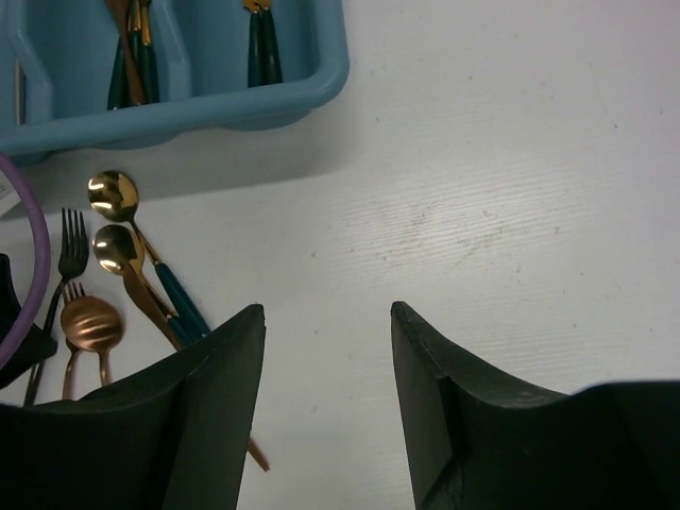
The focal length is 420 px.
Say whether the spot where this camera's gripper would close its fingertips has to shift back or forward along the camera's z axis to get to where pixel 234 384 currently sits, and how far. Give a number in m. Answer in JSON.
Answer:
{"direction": "back", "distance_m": 0.044}

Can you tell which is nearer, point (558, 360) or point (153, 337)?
point (558, 360)

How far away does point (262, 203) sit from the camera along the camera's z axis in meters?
0.36

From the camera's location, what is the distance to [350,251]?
0.35 m

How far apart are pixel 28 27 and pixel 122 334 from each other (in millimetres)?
257

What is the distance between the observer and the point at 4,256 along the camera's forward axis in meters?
0.28

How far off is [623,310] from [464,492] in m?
0.32

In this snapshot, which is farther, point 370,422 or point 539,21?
point 539,21

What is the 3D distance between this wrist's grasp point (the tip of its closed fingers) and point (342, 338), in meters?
0.20

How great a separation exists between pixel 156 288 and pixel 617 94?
0.42m

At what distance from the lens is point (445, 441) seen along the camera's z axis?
0.224 feet

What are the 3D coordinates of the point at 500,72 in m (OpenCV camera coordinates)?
(0.137, -0.159, 0.358)

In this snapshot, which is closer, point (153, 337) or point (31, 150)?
point (31, 150)

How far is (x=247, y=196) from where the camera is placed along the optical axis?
1.204 feet

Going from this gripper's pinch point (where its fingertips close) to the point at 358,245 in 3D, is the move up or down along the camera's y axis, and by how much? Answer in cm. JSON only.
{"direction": "up", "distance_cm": 2.9}

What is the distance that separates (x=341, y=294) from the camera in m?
0.34

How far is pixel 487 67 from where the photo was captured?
36.0cm

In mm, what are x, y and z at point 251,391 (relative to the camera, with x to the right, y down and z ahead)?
(-27, 40, 125)

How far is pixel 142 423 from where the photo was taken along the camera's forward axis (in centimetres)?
5.9

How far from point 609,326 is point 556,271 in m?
0.06

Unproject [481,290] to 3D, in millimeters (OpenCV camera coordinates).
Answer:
(111, 26, 333)

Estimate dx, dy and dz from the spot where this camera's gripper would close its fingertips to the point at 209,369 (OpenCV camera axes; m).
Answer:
(-0.023, 0.004, -0.061)

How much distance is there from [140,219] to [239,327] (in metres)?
0.30

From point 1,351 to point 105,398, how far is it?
11.06 inches

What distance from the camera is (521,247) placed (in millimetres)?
335
